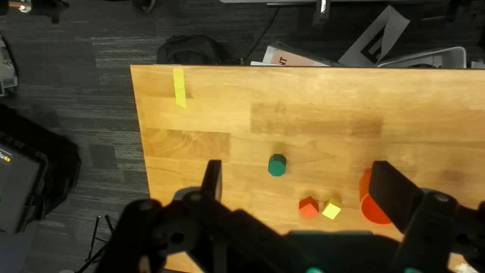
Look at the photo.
The green block @ x=277, y=167 — depth?
A. 1.084 m B. 0.179 m C. 0.326 m D. 0.595 m
D
Checking: how far is the red block @ x=308, y=207 from my camera right now?
A. 1.288 m B. 0.628 m
B
Could you tell me the width of the red block @ x=308, y=207?
A. 0.045 m B. 0.026 m
A
Estimate how far from the lens the table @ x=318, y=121 is.
A. 0.206 m B. 0.347 m C. 0.123 m D. 0.584 m
D
